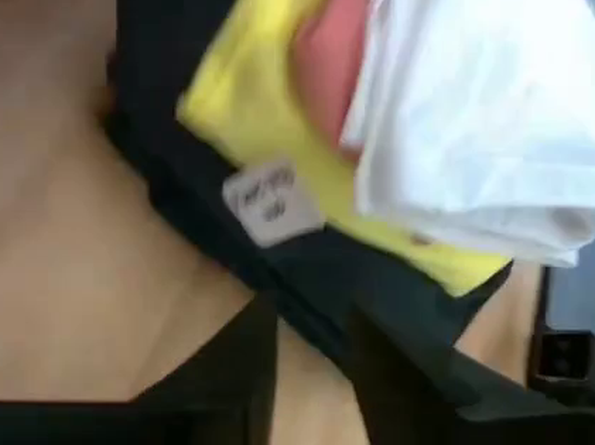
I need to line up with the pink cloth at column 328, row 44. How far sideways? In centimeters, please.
right: 1.5 cm
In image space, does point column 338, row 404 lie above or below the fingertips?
below
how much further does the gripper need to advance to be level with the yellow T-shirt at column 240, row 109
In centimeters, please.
around 9.2 cm
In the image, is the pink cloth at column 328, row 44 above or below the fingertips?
above
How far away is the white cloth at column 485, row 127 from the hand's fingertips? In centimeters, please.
around 10.6 cm
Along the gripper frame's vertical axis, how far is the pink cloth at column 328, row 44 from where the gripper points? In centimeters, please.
up: 6.3 cm
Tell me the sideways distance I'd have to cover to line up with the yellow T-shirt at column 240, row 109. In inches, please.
left: 0.6 in
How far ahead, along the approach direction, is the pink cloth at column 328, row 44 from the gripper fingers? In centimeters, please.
around 7.6 cm
